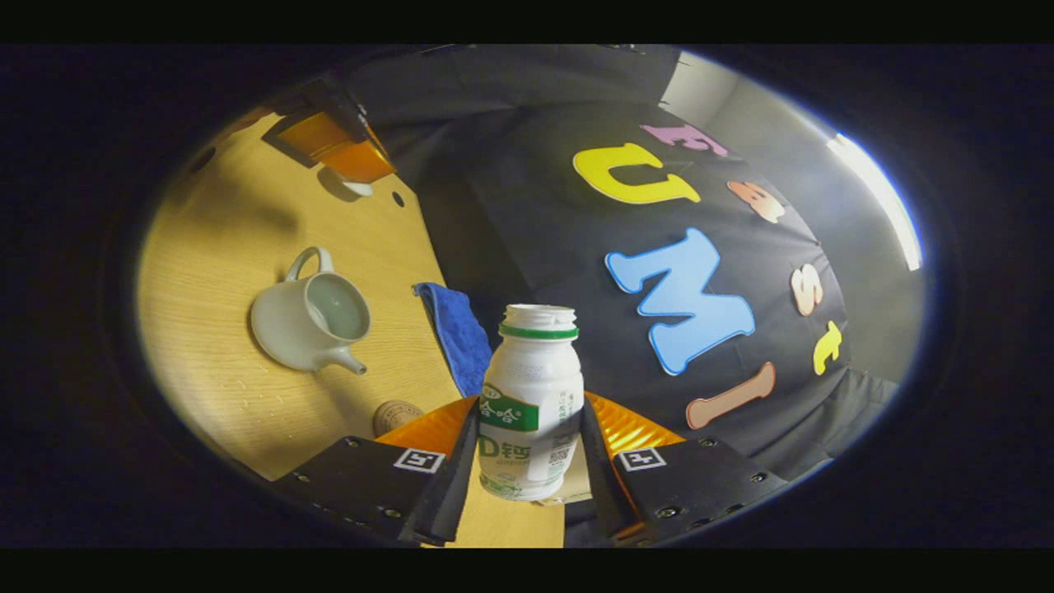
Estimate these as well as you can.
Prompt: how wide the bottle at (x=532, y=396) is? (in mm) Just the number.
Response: 51

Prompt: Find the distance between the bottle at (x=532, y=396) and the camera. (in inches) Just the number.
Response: 4.5

